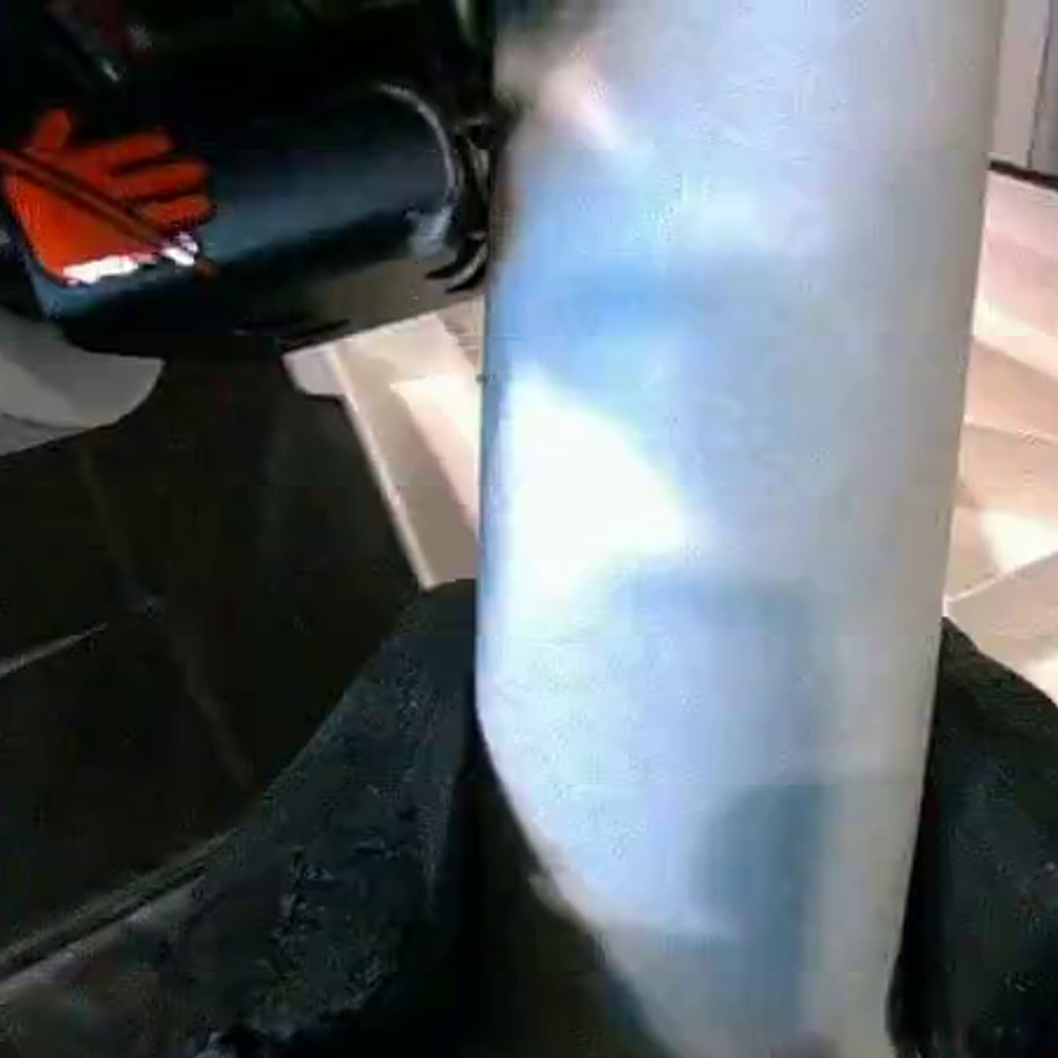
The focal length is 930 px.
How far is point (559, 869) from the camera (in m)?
0.07
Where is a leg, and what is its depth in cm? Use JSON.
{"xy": [722, 517], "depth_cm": 6.9}
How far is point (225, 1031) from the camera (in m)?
0.05
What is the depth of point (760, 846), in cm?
7.2
